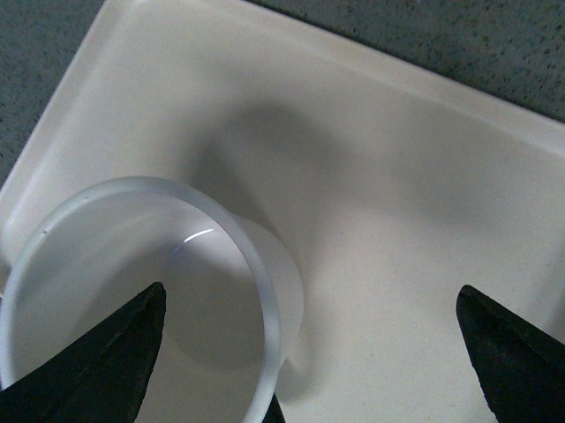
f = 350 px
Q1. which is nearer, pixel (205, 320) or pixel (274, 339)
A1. pixel (274, 339)

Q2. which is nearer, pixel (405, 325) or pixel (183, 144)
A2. pixel (405, 325)

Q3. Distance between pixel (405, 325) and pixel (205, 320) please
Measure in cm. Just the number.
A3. 10.1

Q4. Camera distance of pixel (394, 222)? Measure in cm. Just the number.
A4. 17.6

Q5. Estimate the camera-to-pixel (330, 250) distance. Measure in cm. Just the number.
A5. 17.9

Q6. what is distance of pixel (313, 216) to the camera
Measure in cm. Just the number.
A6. 18.4

